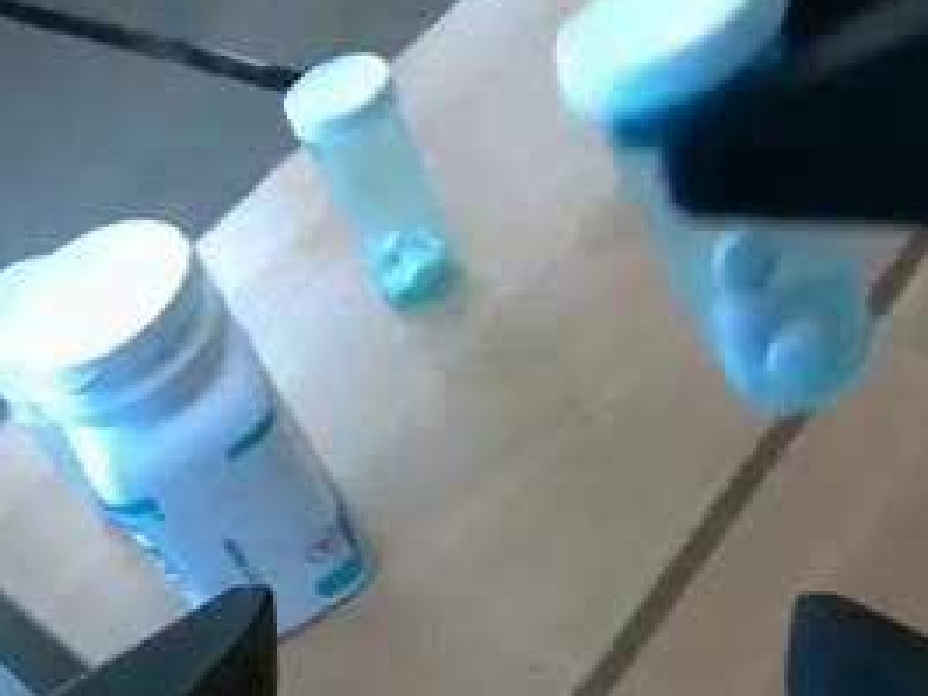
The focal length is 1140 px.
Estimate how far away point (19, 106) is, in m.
2.70
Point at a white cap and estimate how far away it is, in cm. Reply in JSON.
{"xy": [691, 15], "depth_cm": 10.7}
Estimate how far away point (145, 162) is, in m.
2.33
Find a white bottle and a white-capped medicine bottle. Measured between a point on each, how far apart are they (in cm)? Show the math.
White bottle: pixel (159, 400), depth ≈ 19.5 cm
White-capped medicine bottle: pixel (341, 106), depth ≈ 26.5 cm
Difference across the image ≈ 7.6 cm
Depth difference = 26.5 - 19.5 = 7.0 cm
Straight-line distance = √(difference across the image² + depth difference²) = √(7.6² + 7.0²) = 10.3 cm
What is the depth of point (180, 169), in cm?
227.3
